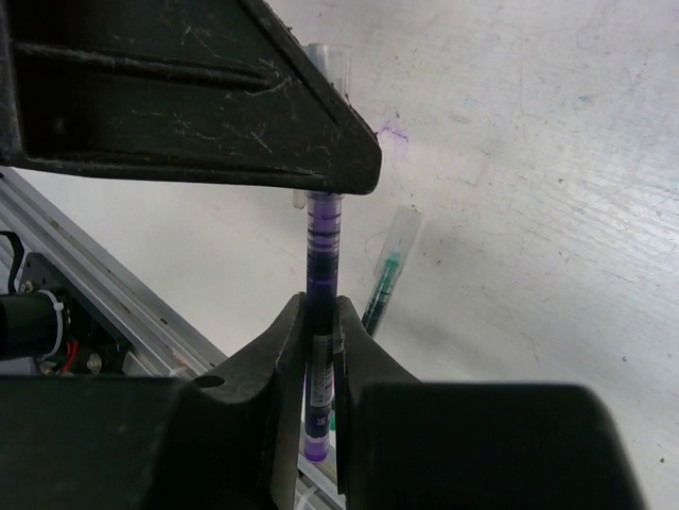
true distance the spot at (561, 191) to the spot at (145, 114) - 184 mm.
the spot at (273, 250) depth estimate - 290 mm.
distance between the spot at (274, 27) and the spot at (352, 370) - 75 mm.
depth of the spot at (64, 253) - 445 mm.
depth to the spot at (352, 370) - 84 mm.
